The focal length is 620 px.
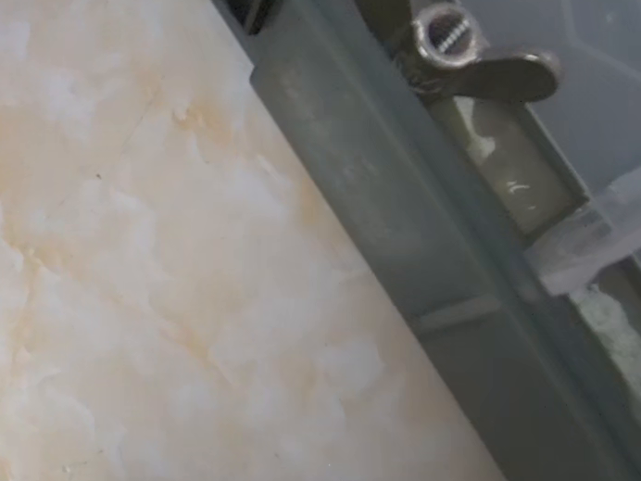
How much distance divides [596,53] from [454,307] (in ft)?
0.22

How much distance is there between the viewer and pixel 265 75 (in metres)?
0.17

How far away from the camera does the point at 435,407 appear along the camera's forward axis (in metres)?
0.18

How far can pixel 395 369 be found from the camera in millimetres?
183

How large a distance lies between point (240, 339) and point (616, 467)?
79 mm

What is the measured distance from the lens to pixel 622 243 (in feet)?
0.46

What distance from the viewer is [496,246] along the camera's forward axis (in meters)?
0.14

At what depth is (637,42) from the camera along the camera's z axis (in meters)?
0.18

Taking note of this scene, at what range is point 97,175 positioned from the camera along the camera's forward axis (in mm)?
166

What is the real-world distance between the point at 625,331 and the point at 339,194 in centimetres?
8.5

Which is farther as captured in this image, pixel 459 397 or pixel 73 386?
pixel 459 397

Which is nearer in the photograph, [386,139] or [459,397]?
[386,139]

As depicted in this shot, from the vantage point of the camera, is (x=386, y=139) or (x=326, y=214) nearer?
(x=386, y=139)

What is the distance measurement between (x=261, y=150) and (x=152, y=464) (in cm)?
8.7

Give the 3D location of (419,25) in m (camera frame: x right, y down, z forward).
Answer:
(0.021, -0.050, 0.187)

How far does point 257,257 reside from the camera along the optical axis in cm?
17.7

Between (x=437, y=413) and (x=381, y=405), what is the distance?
1.5cm

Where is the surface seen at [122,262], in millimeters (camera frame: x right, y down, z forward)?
(-51, 5, 163)

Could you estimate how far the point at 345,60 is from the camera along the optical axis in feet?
0.48

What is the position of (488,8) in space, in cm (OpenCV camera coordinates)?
(3.9, -5.6, 20.3)

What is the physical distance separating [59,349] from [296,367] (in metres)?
0.06
